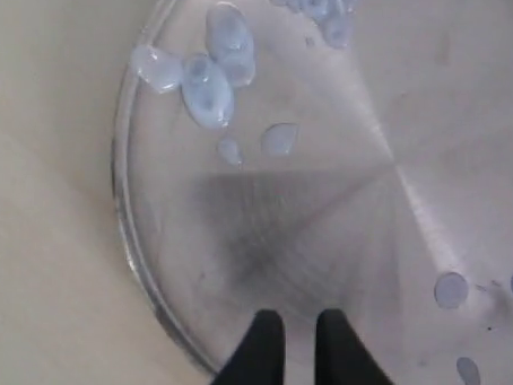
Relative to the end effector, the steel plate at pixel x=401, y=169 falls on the right.
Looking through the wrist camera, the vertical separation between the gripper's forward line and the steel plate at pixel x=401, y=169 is 0.9 centimeters up.
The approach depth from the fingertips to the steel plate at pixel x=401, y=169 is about 10.1 centimeters.
